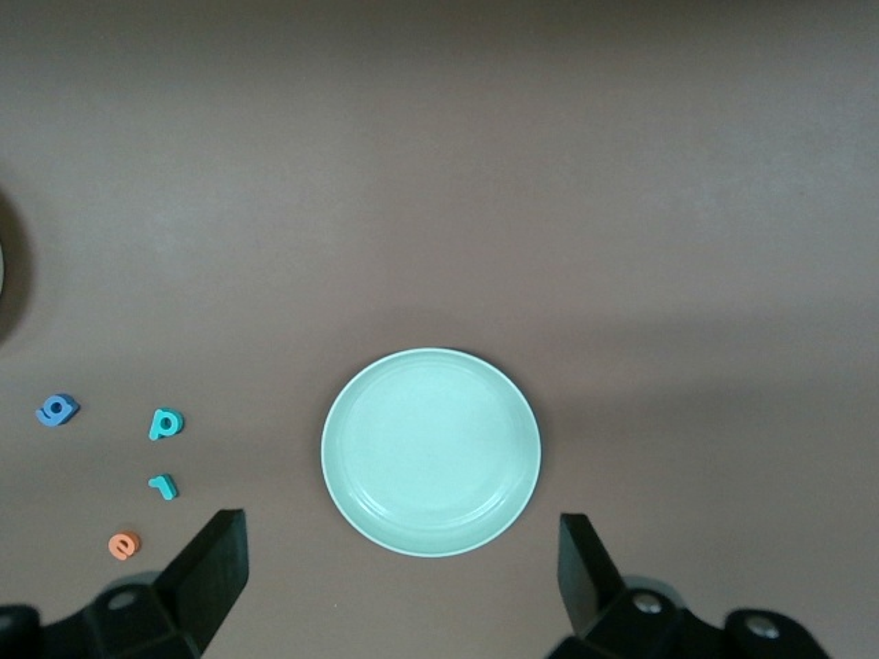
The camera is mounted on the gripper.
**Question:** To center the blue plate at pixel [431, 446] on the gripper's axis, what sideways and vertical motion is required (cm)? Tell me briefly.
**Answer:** Shift 0.4 cm to the right and 8.8 cm down.

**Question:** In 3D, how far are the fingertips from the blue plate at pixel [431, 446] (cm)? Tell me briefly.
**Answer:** Something like 34.1 cm.

